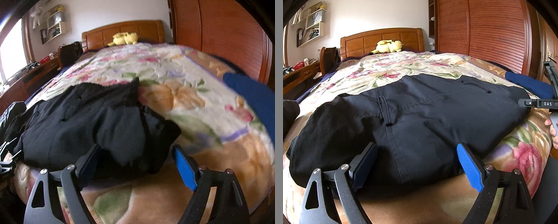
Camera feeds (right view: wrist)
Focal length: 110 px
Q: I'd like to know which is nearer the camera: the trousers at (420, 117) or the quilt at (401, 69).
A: the trousers
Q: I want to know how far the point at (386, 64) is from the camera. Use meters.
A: 0.812 meters
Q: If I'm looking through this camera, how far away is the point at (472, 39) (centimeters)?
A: 87.6 centimeters
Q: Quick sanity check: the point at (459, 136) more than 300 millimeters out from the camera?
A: no
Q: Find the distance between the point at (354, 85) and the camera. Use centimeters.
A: 40.5 centimeters
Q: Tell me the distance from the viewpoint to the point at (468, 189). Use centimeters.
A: 8.5 centimeters
